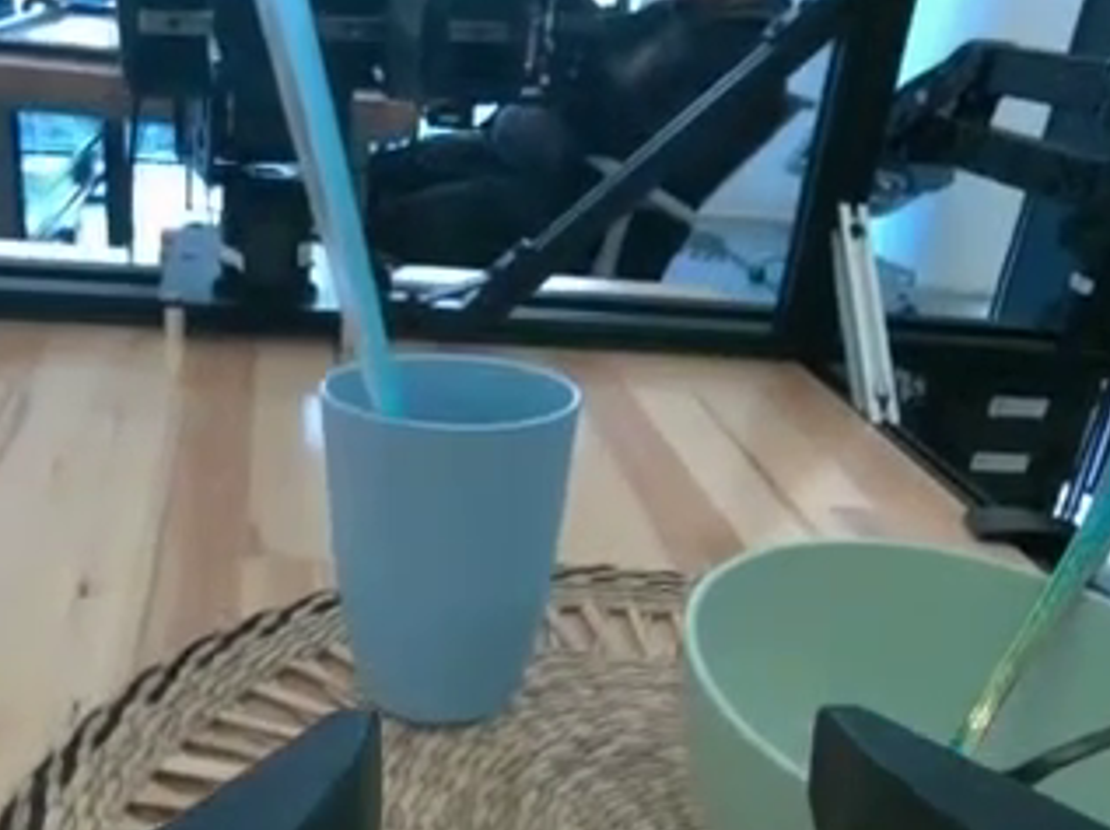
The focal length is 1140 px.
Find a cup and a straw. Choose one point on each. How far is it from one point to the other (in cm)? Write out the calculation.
Cup: at (449, 471), depth ≈ 31.5 cm
Straw: at (309, 141), depth ≈ 28.0 cm
Gap across the image ≈ 8.5 cm
Depth gap = 31.5 - 28.0 = 3.5 cm
Straight-line distance = sqrt(gap across the image^2 + depth gap^2) = sqrt(8.5^2 + 3.5^2) = 9.2 cm
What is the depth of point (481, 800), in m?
0.34
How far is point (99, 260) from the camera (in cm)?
74.5
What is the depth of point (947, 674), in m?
0.34
